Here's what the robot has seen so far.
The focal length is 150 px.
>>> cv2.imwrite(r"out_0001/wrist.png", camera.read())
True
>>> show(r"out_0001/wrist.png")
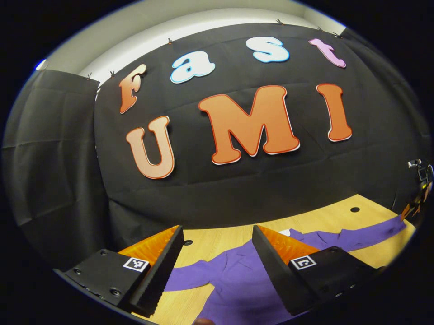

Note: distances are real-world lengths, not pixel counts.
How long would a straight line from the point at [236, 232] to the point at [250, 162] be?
Roughly 0.411 meters.
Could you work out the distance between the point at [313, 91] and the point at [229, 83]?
Roughly 0.390 meters.
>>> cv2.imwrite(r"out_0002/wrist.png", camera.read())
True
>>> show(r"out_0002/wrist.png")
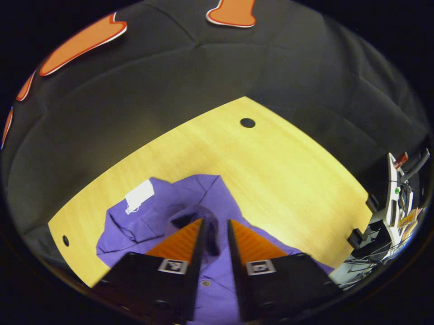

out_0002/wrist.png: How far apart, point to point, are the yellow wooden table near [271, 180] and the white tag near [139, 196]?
Roughly 0.344 meters.
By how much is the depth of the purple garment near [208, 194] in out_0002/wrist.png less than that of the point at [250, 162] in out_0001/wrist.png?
0.282 meters.
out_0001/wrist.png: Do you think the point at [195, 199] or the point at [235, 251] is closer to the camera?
The point at [235, 251].
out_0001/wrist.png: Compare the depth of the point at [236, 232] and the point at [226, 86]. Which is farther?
The point at [236, 232].
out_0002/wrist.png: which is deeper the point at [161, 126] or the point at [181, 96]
The point at [161, 126].
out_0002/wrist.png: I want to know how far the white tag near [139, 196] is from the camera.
Roughly 0.327 meters.
